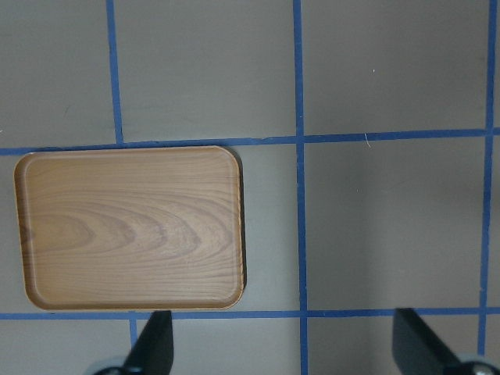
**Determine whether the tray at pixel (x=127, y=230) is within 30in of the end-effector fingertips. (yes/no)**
yes

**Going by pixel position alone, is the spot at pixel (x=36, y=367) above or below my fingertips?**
below

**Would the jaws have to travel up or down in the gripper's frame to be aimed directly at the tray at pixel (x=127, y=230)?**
down

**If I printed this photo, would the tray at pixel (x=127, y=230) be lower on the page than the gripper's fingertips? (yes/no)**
no

